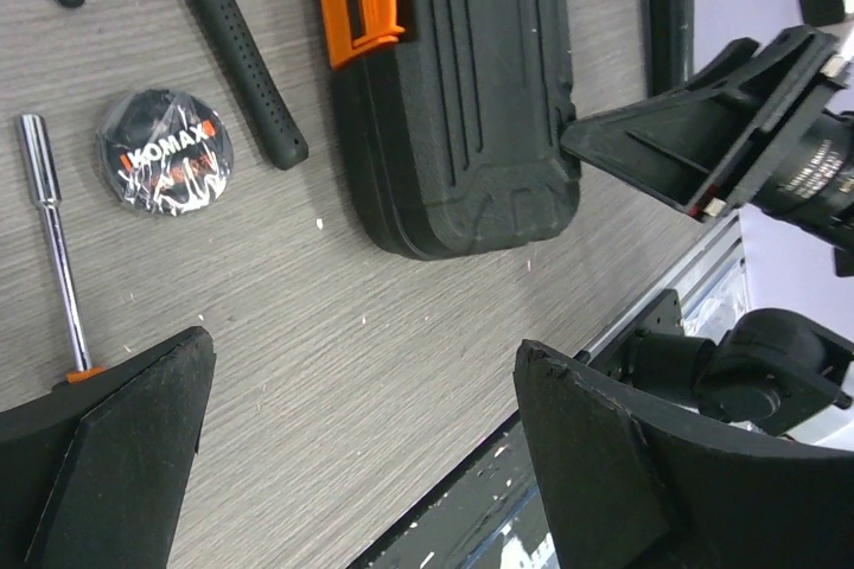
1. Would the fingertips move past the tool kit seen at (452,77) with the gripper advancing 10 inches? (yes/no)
yes
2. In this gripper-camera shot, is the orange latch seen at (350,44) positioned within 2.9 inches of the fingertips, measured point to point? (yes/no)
no
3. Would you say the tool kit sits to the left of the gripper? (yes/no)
no
